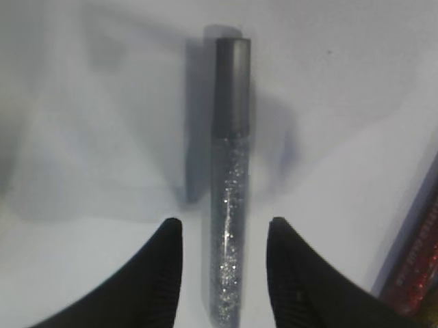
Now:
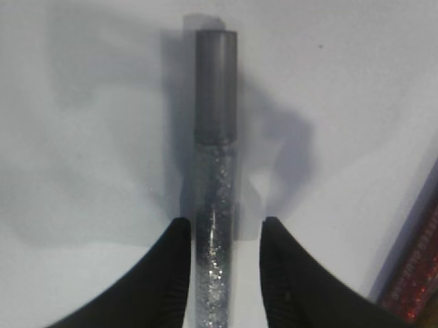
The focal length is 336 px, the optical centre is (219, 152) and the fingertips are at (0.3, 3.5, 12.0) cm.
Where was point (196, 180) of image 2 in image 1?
[213, 167]
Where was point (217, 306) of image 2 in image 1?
[228, 288]
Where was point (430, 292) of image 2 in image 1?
[432, 278]
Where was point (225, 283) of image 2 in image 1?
[237, 266]
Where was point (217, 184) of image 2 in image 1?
[231, 173]
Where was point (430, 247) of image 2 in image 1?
[430, 235]
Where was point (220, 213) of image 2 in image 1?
[233, 201]
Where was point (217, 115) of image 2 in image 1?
[232, 113]
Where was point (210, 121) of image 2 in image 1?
[225, 119]
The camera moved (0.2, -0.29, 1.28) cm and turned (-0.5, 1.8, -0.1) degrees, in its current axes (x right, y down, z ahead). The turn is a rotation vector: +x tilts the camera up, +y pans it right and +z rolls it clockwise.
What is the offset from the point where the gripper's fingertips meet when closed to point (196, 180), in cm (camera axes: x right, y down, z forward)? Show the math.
In image 1: (213, 167)
Lens distortion: small, but the parallax is too slight for a reliable depth
Estimated depth ~ 10.8 cm
Right of the camera = (x - centre x) * depth / focal length = (196 - 219) * 10.8 / 336 = -0.7 cm
Down from the camera = (y - centre y) * depth / focal length = (180 - 152) * 10.8 / 336 = 0.9 cm
From the fingertips = (right, down, depth) - fingertips = (-0.7, 0.9, 10.8) - (0.3, 3.5, 12.0) = (-1.0, -2.6, -1.2) cm
Between the fingers? no
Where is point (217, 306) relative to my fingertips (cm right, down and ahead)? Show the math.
In image 1: (228, 288)
Lens distortion: small
Without the rotation = (228, 288) rotated by (0.5, -1.8, 0.1) degrees = (217, 285)
Disparity in y = 285 - 306 = -21 px
Pixels from centre = 285 - 152 = 133 px
Depth = (focal length * move down - pixels from centre * move ahead) / disparity = (336 * (-0.29) - 133 * 1.28) / (-21) = (-97.44 - 170.24) / (-21) = -267.68 / (-21) = 12.7 cm
Right of the camera = (x - centre x) * depth / focal length = (217 - 219) * 12.7 / 336 = -0.1 cm
Down from the camera = (y - centre y) * depth / focal length = (306 - 152) * 12.7 / 336 = 5.8 cm
From the fingertips = (right, down, depth) - fingertips = (-0.1, 5.8, 12.7) - (0.3, 3.5, 12.0) = (-0.4, 2.3, 0.7) cm
Between the fingers? no
